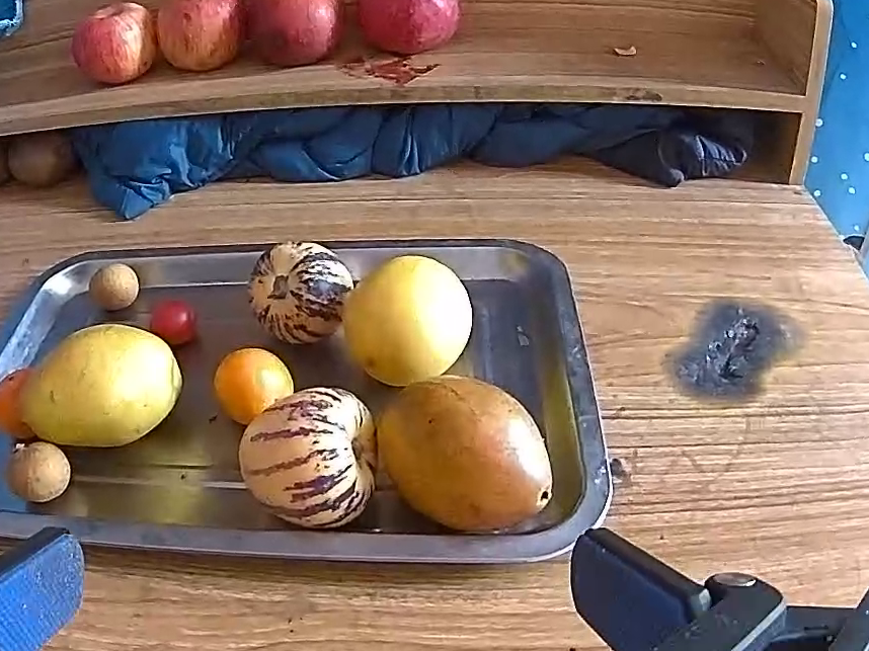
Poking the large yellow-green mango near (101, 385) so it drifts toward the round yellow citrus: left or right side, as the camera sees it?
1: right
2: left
2
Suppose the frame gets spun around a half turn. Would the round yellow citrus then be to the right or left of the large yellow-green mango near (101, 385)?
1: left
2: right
1
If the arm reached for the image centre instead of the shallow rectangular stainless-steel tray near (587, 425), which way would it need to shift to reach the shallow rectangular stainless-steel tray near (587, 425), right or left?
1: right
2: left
1
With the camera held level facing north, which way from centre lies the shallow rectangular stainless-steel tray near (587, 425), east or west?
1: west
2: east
2
